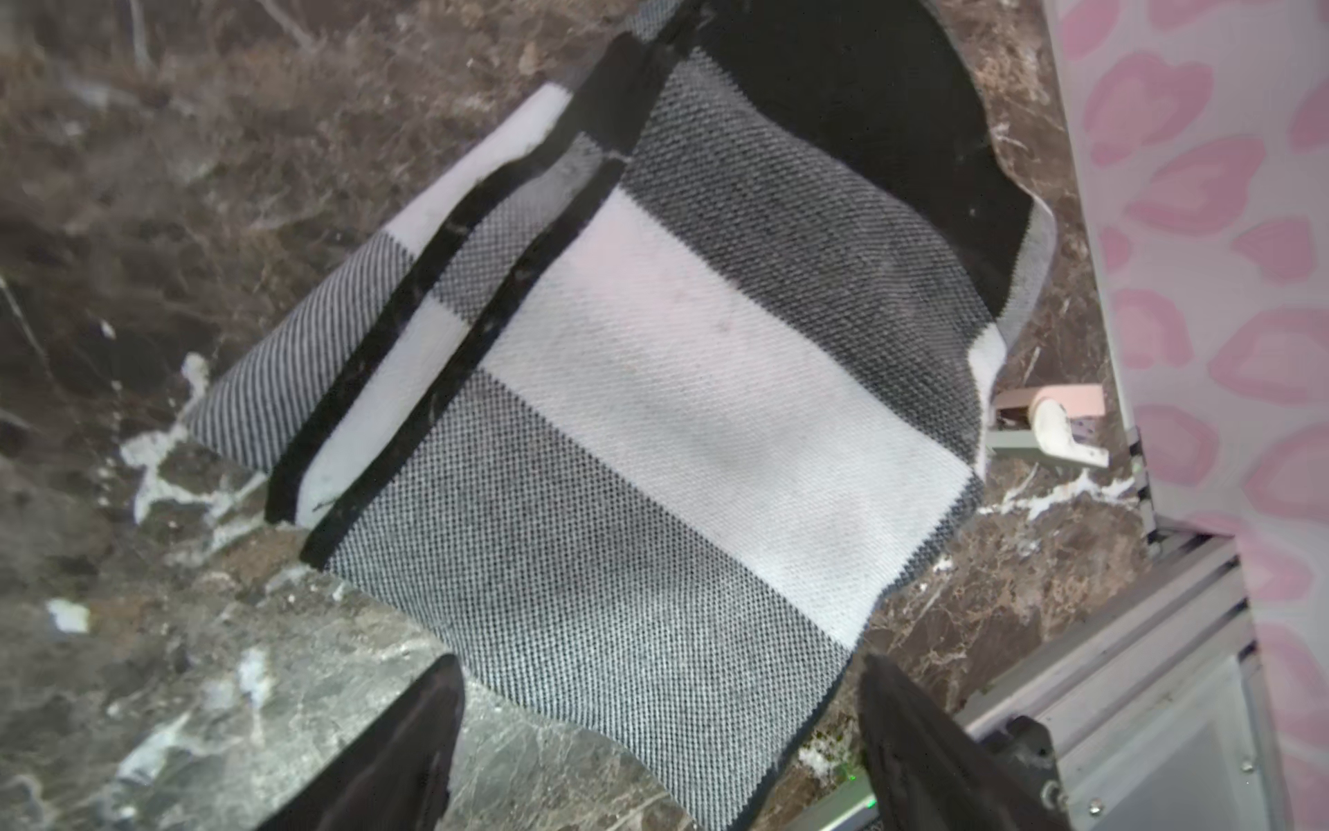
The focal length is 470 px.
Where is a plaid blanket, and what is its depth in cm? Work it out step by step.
Pixel: (611, 420)
Edge pixels: (454, 165), (955, 529)
Size in the image = √((955 - 454)² + (529 - 165)²) = 619 px
Actual size ≈ 20.3 cm
Depth = focal length × actual size / size in the image = 470 × 20.3 / 619 = 15.4 cm
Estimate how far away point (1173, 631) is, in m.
0.290
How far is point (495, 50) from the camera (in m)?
0.173
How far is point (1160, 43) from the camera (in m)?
0.297
